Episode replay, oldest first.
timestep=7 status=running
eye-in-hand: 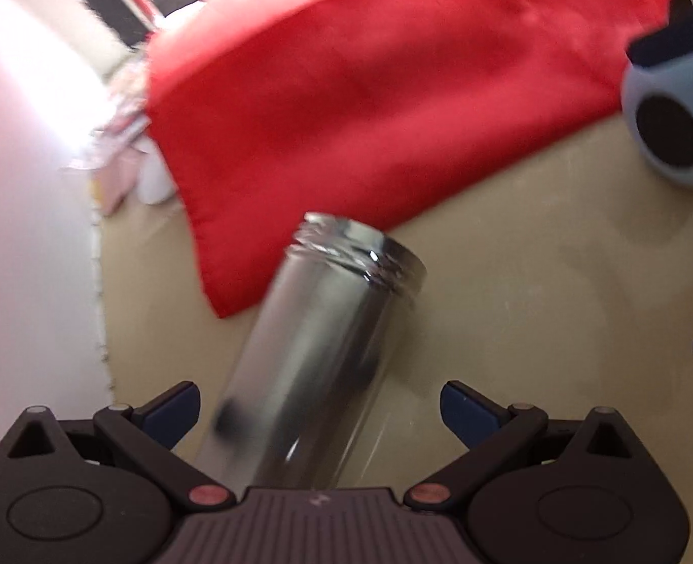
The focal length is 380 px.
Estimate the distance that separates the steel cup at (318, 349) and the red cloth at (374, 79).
184 millimetres
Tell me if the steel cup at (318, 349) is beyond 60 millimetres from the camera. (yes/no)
yes
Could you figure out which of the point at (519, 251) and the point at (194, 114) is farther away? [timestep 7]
the point at (194, 114)
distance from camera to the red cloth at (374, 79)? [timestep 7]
226 millimetres
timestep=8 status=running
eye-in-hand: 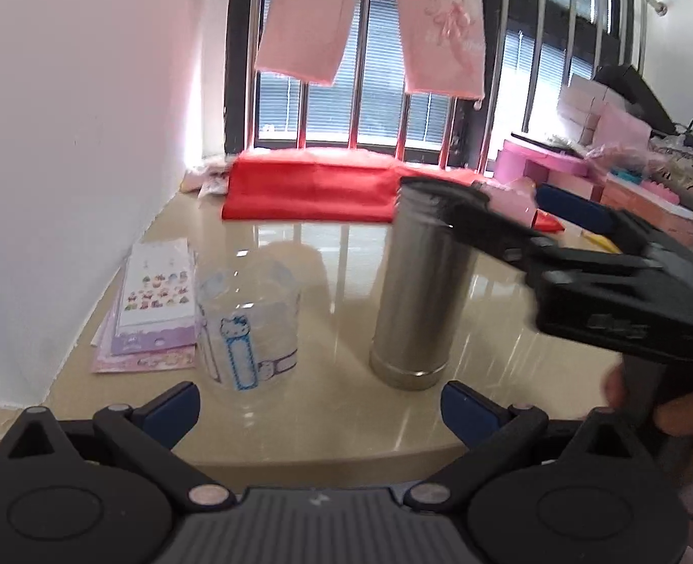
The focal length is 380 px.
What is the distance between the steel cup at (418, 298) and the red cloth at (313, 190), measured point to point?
437 millimetres
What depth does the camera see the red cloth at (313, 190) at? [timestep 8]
634 millimetres
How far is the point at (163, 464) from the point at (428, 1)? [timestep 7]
312 millimetres
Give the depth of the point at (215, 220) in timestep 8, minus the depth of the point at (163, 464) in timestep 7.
468 millimetres
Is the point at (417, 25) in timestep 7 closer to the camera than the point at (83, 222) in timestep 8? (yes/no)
yes
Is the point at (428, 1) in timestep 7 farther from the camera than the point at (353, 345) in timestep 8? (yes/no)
no
